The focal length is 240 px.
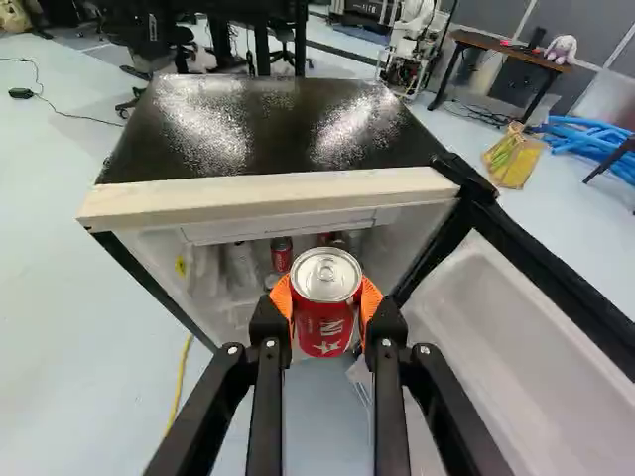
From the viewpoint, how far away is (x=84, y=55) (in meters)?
2.56

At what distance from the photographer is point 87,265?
101.1 centimetres

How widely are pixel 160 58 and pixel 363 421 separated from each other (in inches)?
96.81

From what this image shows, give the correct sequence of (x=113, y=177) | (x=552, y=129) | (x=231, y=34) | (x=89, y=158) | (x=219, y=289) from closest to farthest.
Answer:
(x=113, y=177)
(x=219, y=289)
(x=89, y=158)
(x=552, y=129)
(x=231, y=34)

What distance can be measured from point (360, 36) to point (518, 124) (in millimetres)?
3745

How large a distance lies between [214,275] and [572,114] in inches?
149.69

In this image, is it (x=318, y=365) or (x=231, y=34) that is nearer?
(x=318, y=365)

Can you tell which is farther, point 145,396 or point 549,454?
point 145,396

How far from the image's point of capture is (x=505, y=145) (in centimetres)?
184.0

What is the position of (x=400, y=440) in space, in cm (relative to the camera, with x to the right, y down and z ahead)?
(2.7, 7.0, 8.5)

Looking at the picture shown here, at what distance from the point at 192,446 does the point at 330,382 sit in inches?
34.91

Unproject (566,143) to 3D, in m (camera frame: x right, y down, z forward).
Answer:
(2.389, -1.036, 2.294)

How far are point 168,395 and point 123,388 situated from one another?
148mm

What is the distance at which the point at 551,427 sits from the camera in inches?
11.05

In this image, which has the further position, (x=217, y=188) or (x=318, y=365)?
(x=318, y=365)

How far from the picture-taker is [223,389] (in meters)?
0.11

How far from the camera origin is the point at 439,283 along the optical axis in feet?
1.07

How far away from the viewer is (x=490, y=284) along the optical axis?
30.7 centimetres

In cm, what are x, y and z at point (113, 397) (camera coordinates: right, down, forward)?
(-68.2, 48.2, 73.9)

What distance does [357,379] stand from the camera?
0.82 meters

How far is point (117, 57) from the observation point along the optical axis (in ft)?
8.52

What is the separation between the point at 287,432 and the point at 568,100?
148.97 inches

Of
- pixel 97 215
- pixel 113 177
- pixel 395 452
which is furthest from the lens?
pixel 113 177
